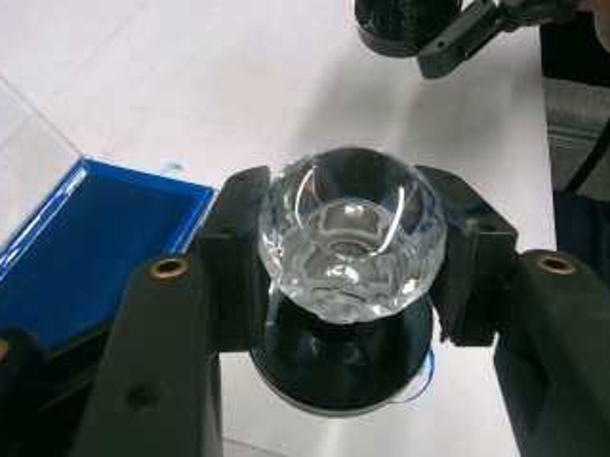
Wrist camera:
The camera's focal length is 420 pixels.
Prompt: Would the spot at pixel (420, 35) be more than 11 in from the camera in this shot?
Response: No.

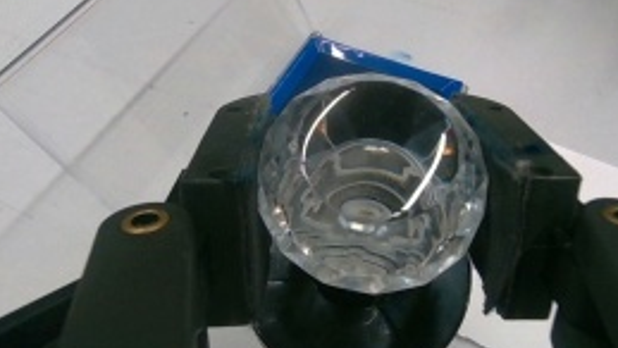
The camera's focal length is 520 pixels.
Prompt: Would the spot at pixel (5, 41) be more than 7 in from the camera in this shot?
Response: Yes.

